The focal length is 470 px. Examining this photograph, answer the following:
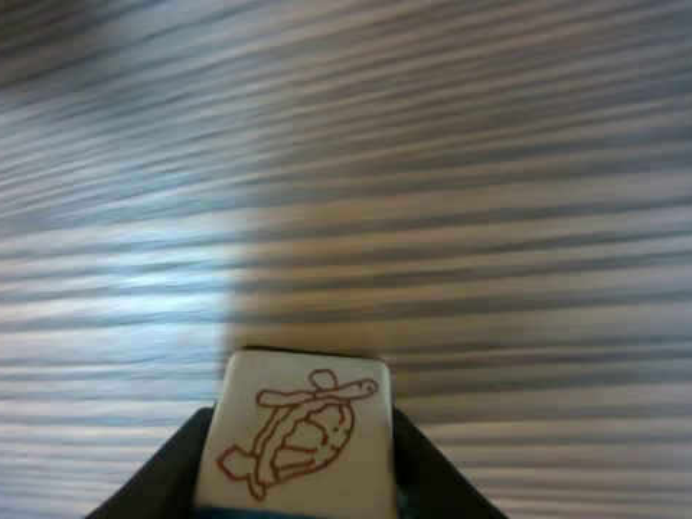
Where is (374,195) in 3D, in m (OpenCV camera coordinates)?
(0.004, -0.009, 0.069)

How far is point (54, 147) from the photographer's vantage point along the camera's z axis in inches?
2.71

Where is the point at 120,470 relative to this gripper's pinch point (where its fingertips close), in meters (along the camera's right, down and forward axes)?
(-0.052, 0.023, 0.027)

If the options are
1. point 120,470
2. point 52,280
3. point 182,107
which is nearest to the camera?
point 182,107

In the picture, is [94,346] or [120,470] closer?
[94,346]

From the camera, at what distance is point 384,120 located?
6.3 centimetres

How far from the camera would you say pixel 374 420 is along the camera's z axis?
0.260ft

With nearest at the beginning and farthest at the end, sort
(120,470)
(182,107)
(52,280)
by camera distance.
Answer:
(182,107), (52,280), (120,470)

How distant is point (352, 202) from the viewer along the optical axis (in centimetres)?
7.0

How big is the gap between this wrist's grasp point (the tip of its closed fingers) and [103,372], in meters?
0.04

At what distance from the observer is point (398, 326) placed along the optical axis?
0.273 feet

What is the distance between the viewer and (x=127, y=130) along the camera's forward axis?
6.6 cm

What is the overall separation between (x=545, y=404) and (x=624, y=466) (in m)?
0.03

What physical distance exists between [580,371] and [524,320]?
0.02 meters

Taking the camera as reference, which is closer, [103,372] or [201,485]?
[201,485]

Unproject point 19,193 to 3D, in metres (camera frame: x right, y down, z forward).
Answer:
(-0.056, -0.011, 0.074)

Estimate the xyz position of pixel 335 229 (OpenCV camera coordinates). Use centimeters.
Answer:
(-0.2, -0.5, 7.3)

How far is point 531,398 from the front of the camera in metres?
0.09

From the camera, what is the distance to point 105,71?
0.06 meters

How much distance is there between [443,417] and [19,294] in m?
0.09

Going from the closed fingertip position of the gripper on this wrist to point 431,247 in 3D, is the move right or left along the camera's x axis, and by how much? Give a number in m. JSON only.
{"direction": "right", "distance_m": 0.023}

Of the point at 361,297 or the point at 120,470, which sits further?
the point at 120,470

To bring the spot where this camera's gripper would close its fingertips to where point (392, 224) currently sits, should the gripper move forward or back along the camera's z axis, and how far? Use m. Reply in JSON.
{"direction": "back", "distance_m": 0.022}

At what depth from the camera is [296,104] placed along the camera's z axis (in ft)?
0.21

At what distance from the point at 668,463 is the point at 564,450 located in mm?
19

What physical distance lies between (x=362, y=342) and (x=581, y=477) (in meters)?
0.06

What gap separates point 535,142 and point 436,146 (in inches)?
0.49
